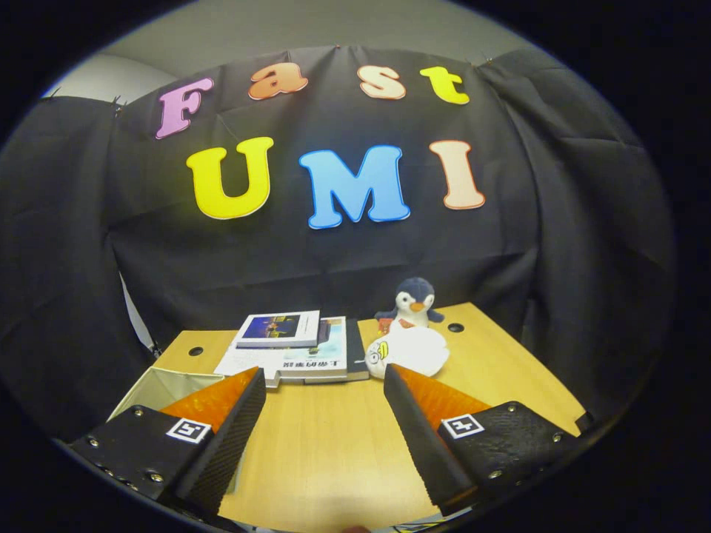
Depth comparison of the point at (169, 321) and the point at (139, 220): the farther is the point at (169, 321).
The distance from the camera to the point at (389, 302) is ninety-one centimetres.
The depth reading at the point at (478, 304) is eighty-nine centimetres.
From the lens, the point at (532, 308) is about seventy-six centimetres away.
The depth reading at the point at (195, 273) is eighty centimetres.
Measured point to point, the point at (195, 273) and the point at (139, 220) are thirty-eight centimetres apart.
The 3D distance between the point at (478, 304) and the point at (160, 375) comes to one hundred six centimetres.
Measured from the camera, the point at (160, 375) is thirty-two centimetres away.
